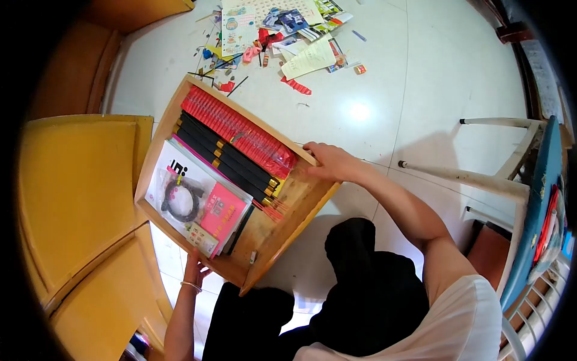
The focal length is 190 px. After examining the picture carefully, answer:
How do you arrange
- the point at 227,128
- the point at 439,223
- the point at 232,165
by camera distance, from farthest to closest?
the point at 232,165 → the point at 227,128 → the point at 439,223

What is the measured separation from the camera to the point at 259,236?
20.35 inches

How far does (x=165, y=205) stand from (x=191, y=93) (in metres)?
0.32

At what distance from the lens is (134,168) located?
15.61 inches

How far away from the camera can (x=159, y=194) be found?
1.375 ft

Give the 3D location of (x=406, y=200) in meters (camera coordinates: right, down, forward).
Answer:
(0.181, 0.018, 0.273)

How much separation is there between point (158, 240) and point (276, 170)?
0.56 meters

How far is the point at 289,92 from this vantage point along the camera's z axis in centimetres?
41.8

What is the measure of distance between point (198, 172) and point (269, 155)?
0.651ft

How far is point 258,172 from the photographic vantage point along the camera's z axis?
433 mm

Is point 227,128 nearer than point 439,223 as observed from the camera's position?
No

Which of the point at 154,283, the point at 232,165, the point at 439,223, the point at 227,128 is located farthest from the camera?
the point at 154,283

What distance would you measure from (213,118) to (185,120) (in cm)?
11.0

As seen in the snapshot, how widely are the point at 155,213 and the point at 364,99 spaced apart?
2.229 feet

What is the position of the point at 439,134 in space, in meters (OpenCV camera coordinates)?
(0.451, -0.179, 0.445)

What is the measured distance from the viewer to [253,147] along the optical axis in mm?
392

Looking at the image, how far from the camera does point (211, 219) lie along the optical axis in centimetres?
44.5

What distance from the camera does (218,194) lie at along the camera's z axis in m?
0.43

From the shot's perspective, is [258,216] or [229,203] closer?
[229,203]

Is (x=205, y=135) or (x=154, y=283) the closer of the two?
(x=205, y=135)

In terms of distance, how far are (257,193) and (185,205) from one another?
0.685 feet

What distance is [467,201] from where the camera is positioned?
50.4cm

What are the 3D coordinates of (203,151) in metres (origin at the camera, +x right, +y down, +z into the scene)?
(-0.241, -0.098, 0.416)
